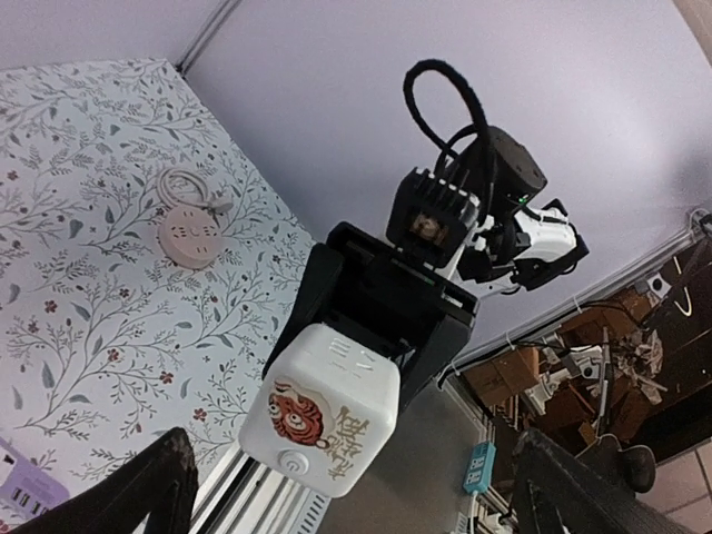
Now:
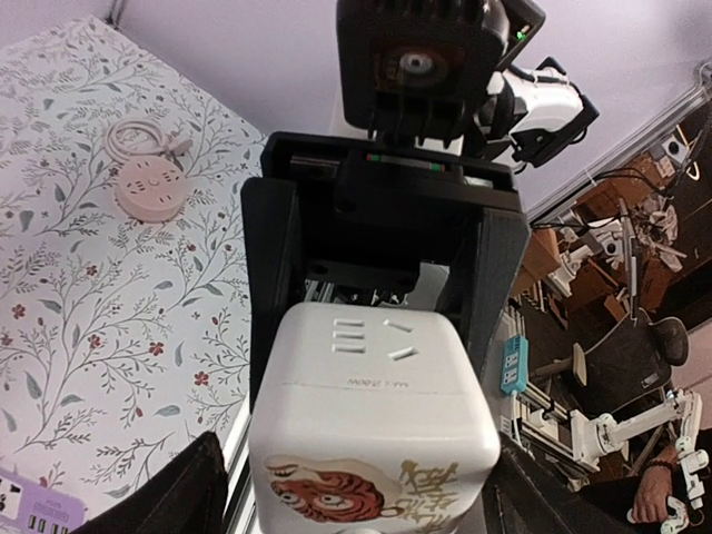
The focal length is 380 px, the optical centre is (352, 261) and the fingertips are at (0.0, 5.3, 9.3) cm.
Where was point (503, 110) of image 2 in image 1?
[507, 244]
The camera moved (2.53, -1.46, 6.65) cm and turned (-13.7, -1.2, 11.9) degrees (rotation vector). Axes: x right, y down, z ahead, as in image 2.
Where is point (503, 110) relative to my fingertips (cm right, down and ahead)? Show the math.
Same point in image 1: (507, 244)
Lens distortion: too large to triangulate
Depth ≈ 23.2 cm
Right of the camera ≈ 10.3 cm
Down from the camera ≈ -10.3 cm
From the fingertips = (right, down, depth) − fingertips = (10.3, -10.3, 23.2) − (0.0, 5.3, 9.3) = (10.3, -15.6, 13.9) cm
If I closed now, would that point be between the fingertips? no
